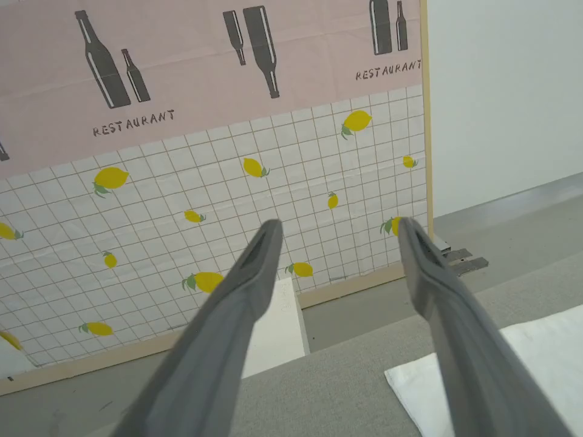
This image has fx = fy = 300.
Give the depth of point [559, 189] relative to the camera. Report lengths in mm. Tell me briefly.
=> The camera sees point [559, 189] at a depth of 1197mm.
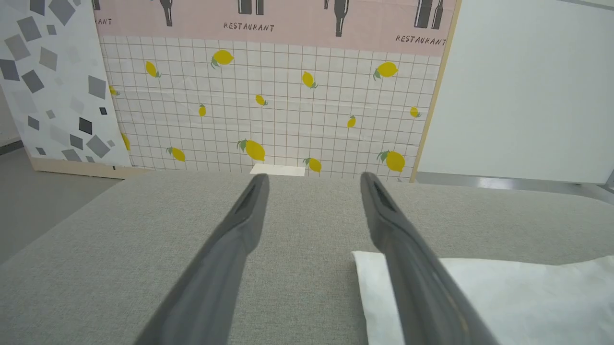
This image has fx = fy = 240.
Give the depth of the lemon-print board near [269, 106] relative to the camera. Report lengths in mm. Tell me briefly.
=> The camera sees the lemon-print board near [269, 106] at a depth of 939mm.
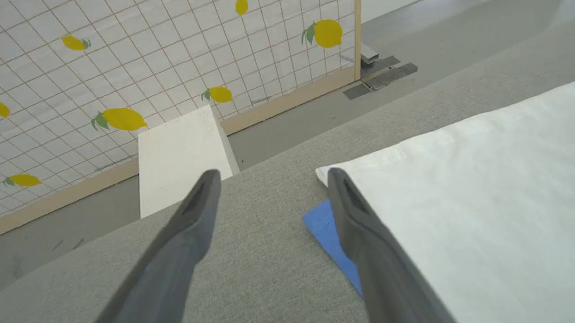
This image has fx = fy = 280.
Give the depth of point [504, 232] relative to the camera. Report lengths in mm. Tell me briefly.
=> The camera sees point [504, 232] at a depth of 220mm.
